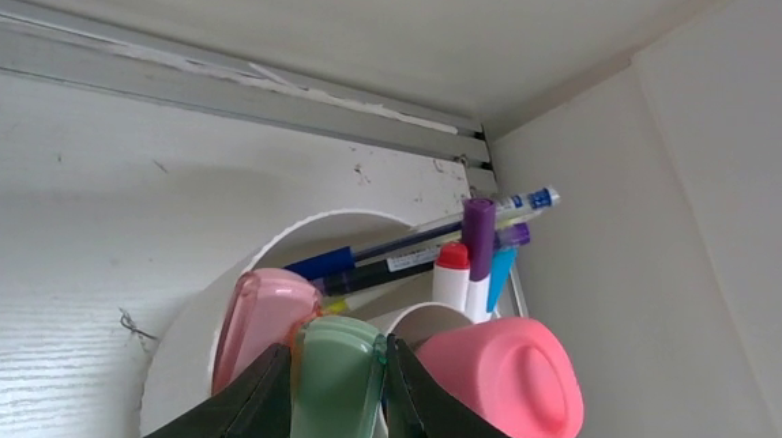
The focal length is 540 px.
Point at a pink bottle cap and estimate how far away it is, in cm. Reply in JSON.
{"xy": [506, 366], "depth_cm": 14.9}
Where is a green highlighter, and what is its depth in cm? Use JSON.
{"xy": [338, 354], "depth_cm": 15.0}
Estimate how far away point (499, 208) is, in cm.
21.7
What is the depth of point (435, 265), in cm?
21.0
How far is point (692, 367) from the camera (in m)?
0.36
